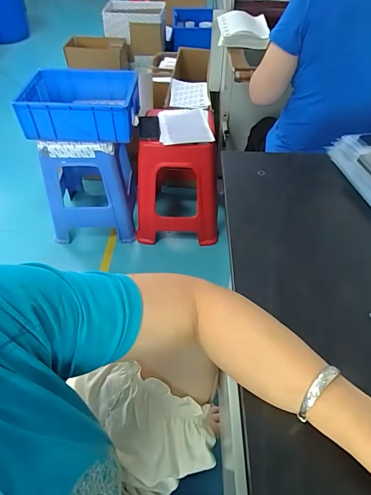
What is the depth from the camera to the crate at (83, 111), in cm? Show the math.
Edges: (12, 104), (139, 107)
True size across the line of sight: about 48.8 cm
Size in pixels = sqrt((139 - 12)^2 + (107 - 104)^2) = 127 px
Focal length: about 350 px
Distance from the camera = focal length * true size / size in pixels = 350 * 48.8 / 127 = 134.5 cm
